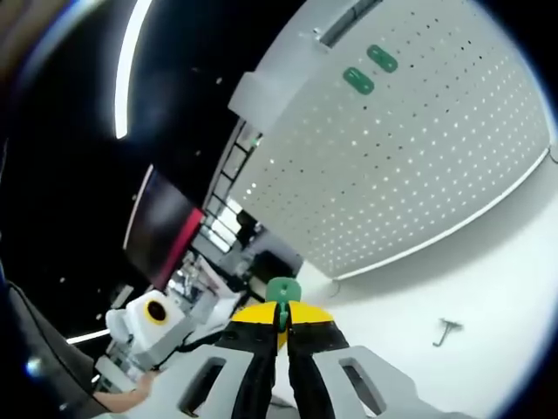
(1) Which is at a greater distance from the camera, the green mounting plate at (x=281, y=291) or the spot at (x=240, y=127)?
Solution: the spot at (x=240, y=127)
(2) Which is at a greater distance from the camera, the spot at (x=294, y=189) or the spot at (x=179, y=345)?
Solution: the spot at (x=294, y=189)
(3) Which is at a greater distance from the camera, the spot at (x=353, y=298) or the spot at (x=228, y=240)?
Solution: the spot at (x=228, y=240)
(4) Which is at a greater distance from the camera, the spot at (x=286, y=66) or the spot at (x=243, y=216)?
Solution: the spot at (x=243, y=216)
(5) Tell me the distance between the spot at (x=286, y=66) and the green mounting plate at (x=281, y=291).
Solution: about 292 centimeters
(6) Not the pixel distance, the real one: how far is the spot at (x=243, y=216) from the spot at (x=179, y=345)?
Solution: about 297 centimeters
